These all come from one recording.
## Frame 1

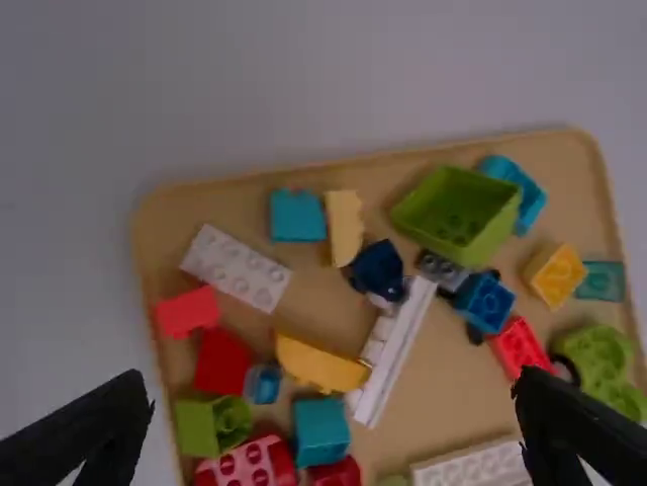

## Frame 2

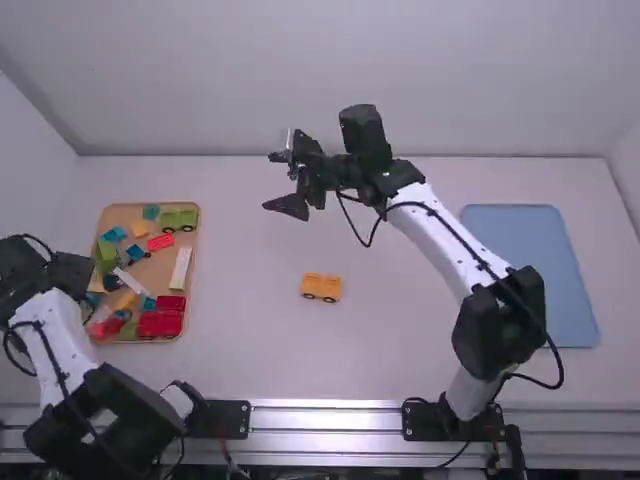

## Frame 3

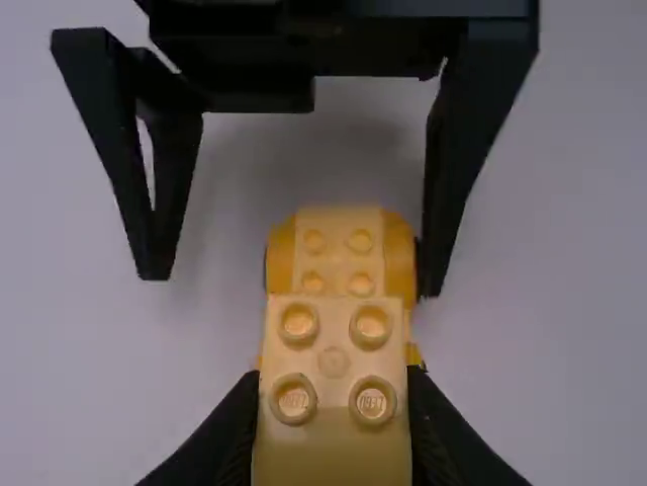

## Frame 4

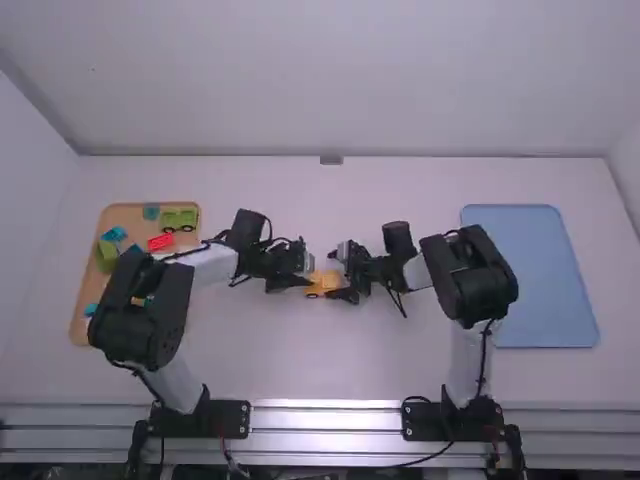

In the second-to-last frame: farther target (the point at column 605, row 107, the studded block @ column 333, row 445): The point at column 605, row 107
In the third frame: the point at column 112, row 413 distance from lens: 15.6 cm
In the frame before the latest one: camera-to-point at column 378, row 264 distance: 13.4 cm
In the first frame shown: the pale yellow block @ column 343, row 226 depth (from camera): 25.3 cm
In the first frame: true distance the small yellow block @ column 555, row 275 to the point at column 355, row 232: 17.1 cm
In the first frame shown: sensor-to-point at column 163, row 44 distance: 26.2 cm
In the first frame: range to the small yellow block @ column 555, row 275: 30.7 cm
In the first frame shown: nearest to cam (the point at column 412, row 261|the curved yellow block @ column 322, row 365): The curved yellow block @ column 322, row 365
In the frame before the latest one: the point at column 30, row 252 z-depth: 18.9 cm
